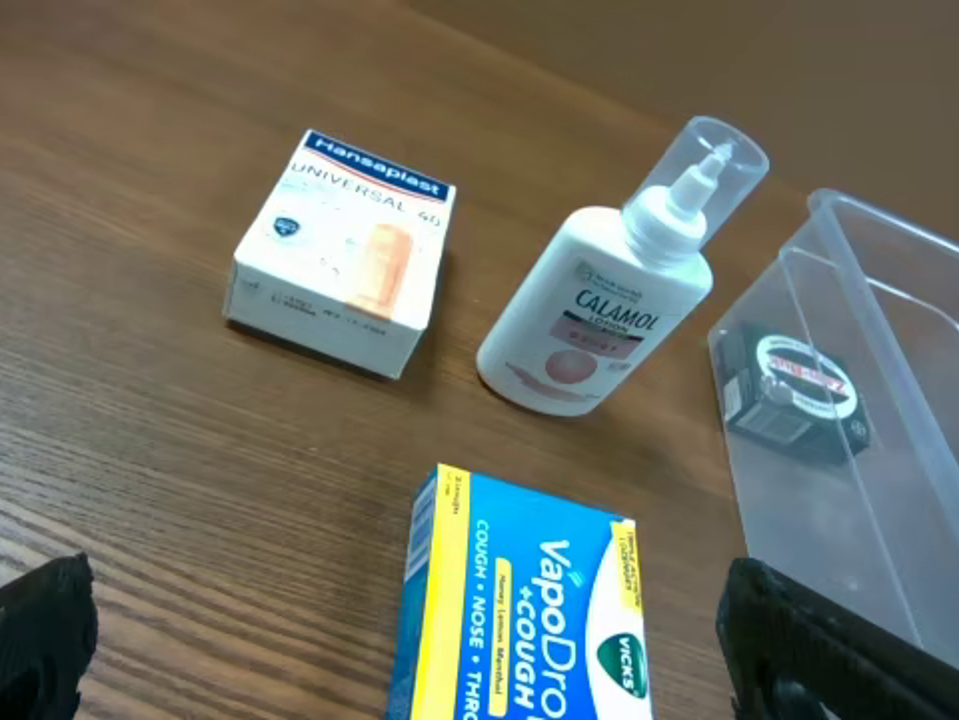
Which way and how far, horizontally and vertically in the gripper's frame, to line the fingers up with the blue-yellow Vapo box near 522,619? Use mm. right by 36 millimetres; down by 89 millimetres
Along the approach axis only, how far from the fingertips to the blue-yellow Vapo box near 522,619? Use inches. around 3.0 inches
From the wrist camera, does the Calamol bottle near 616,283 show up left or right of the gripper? right
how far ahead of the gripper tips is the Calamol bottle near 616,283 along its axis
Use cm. around 15.6 centimetres
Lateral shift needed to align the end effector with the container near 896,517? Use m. right by 0.168 metres
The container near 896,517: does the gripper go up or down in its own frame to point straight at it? down
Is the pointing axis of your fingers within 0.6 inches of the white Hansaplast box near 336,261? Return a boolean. false
